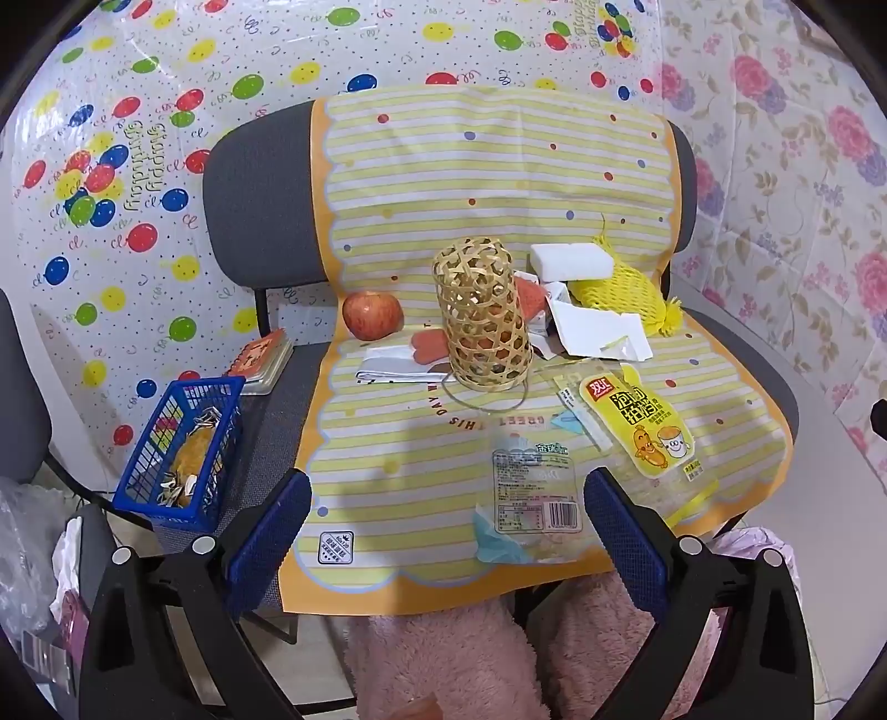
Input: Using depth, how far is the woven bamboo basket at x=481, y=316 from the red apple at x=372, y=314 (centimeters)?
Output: ~20.6 cm
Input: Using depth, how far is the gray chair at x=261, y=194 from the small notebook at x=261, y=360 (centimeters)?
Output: ~23.4 cm
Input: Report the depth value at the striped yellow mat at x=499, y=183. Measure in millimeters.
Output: ~402 mm
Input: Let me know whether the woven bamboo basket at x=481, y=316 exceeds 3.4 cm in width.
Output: yes
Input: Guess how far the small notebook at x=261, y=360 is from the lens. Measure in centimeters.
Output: ~38.8 cm
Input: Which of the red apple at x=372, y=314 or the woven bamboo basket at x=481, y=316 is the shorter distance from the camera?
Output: the woven bamboo basket
